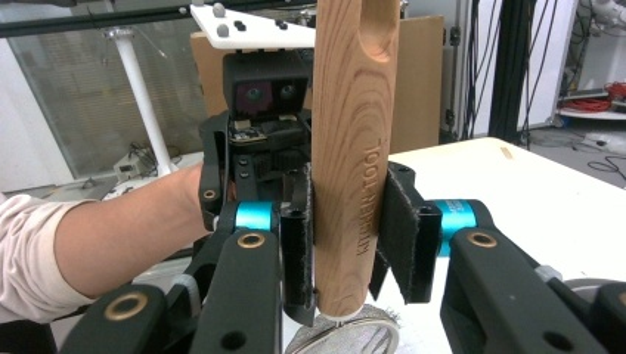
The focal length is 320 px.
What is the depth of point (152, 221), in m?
0.29
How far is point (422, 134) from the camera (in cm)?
206.7
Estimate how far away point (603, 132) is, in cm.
231.8
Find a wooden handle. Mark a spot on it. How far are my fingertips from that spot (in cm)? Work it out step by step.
Where the fingertips would meet: at (338, 195), depth ≈ 11.2 cm
Wooden handle: at (358, 22), depth ≈ 7.4 cm
Ahead = object depth − fingertip depth = 7.4 − 11.2 = -3.8 cm
Right of the fingertips ≈ 0.2 cm
Down from the fingertips ≈ -4.2 cm
Total distance = √(ahead² + right² + down²) = √((-3.8)² + 0.2² + (-4.2)²) = 5.7 cm
